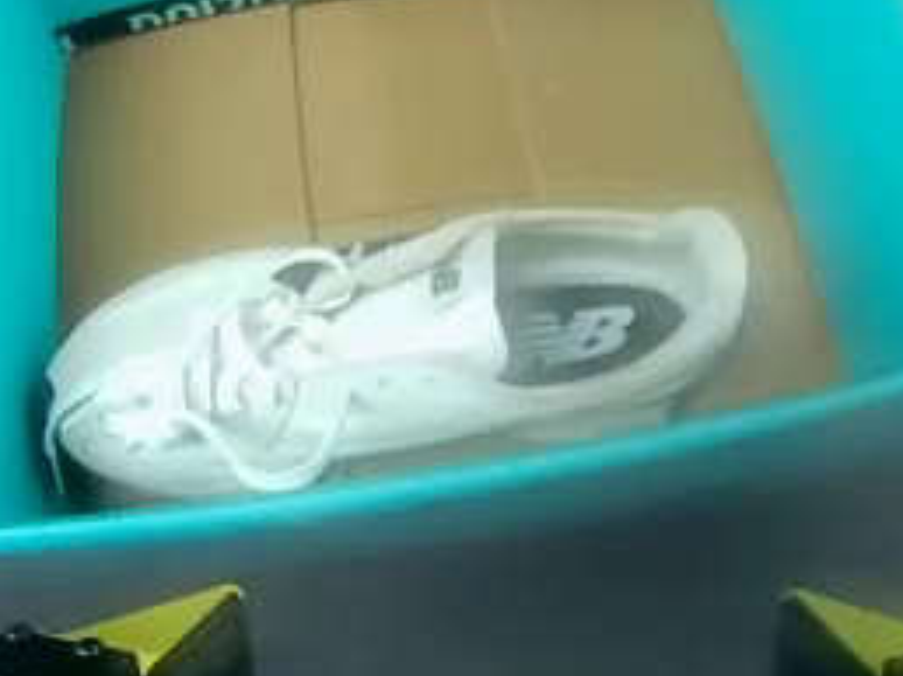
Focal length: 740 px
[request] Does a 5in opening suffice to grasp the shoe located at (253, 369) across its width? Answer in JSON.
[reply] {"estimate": true}
